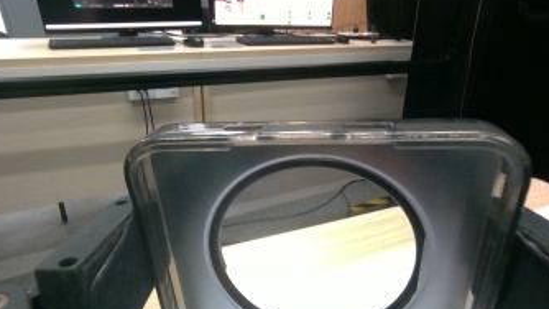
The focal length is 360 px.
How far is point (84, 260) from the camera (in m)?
0.06
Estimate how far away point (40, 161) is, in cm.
118.3
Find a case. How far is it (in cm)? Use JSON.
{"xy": [447, 165], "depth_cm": 7.0}
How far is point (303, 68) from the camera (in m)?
1.08
